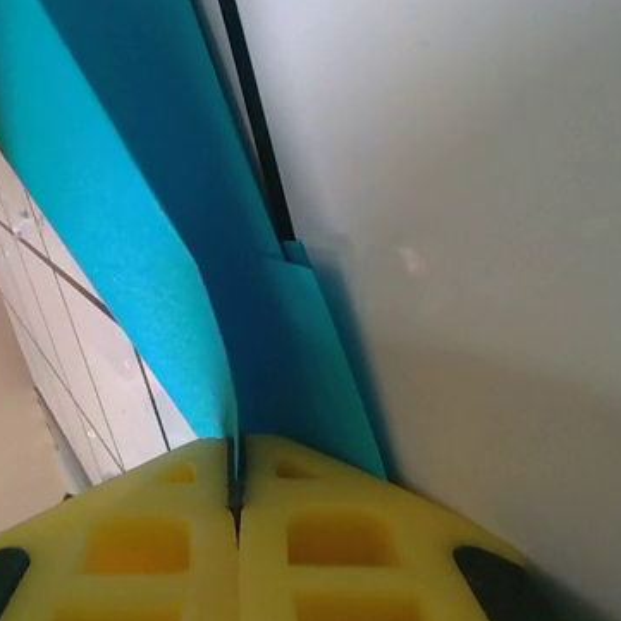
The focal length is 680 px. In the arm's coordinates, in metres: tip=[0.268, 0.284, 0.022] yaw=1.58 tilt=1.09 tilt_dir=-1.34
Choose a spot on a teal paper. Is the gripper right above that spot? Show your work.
Teal paper: at (104, 114)
Spot straight below the gripper: (307, 439)
Error right in the image ≈ -0.023 m
Error up in the image ≈ 0.046 m
Image right, in the arm's axes = (cos(yaw), sin(yaw)) = (cos(1.58), sin(1.58)) = (-0.009, 1.000)
Image up, in the arm's axes = (-sin(yaw), cos(yaw)) = (-1.000, -0.009)
Move = error right × image right + error up × image up = -0.023 × (-0.009, 1.000) + 0.046 × (-1.000, -0.009) = (-0.046, -0.023) m
Target = tip + move = (0.268, 0.284) + (-0.046, -0.023) = (0.222, 0.261) m
Length of the move = √((-0.046)² + (-0.023)²) = 0.051 m
Lined up (within 0.02 m)? 0.051 ≥ 0.02, so no
